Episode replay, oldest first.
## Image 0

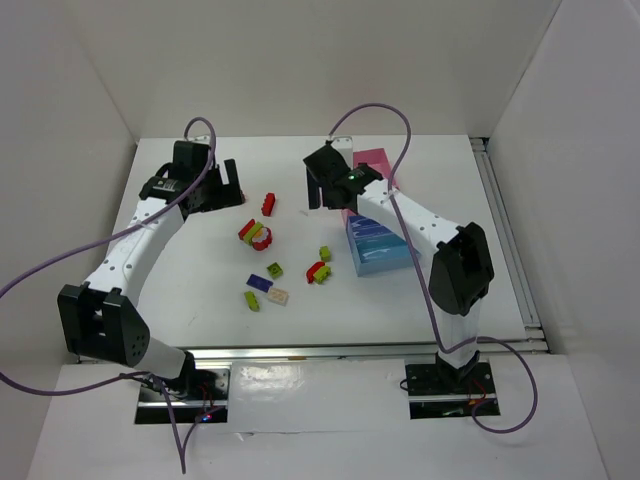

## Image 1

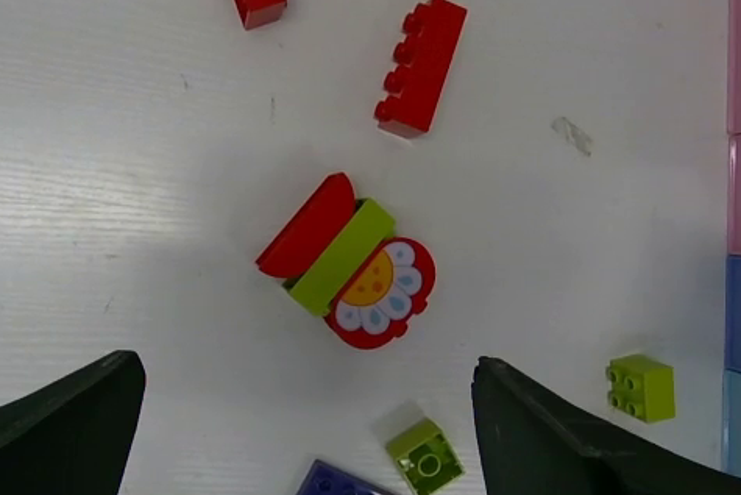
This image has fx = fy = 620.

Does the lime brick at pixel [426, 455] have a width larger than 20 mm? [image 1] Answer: Yes.
